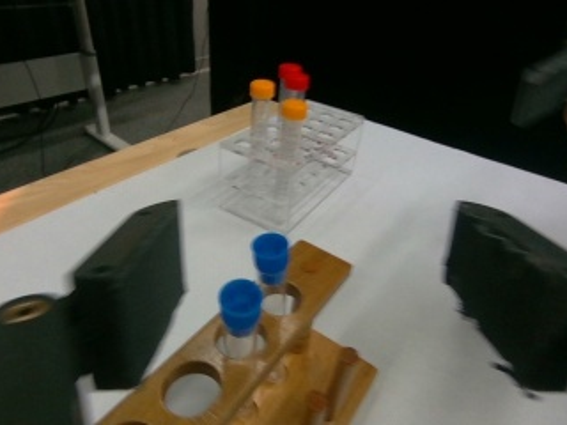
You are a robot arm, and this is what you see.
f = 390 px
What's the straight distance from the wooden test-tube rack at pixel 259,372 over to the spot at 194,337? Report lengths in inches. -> 1.3 in.
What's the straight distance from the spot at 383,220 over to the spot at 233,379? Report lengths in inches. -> 11.0 in.
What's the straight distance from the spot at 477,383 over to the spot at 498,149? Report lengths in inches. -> 29.6 in.
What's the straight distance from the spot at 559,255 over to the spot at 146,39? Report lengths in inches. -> 102.5 in.
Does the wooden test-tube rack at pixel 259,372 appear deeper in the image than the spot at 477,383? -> No.
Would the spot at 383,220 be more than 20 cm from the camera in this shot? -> Yes.
